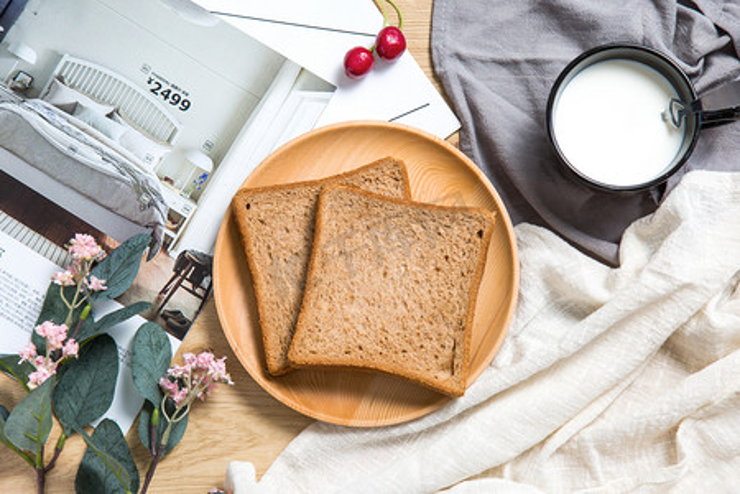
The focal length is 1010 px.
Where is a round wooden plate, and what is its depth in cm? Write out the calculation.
Position in the image: (428, 185)
Edges: (303, 412), (428, 135)
Size in the image = √((428 − 303)² + (412 − 135)²) = 304 px
Physical size ≈ 20.3 cm
Distance from the camera = focal length × physical size / size in the image = 1010 × 20.3 / 304 = 67.4 cm
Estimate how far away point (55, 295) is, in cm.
69.0
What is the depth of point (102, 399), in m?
0.681
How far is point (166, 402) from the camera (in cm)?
68.8
